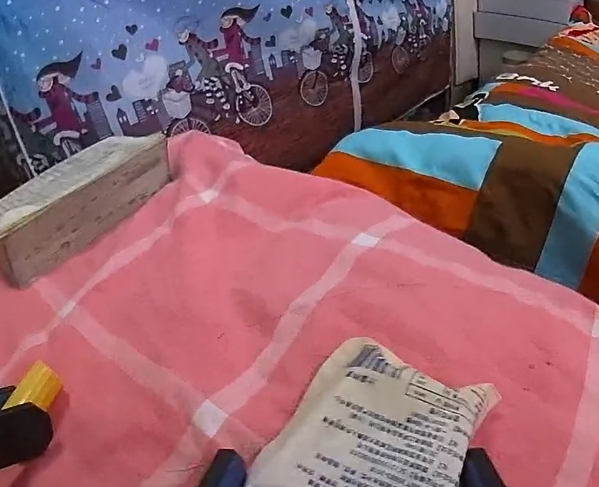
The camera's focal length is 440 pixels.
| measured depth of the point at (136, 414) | 128 mm. |
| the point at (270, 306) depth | 162 mm. |
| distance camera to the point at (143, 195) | 267 mm. |
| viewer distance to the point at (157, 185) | 274 mm. |
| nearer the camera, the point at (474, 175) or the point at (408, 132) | The point at (474, 175). |
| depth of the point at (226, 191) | 242 mm. |
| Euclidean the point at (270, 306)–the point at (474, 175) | 293 mm. |
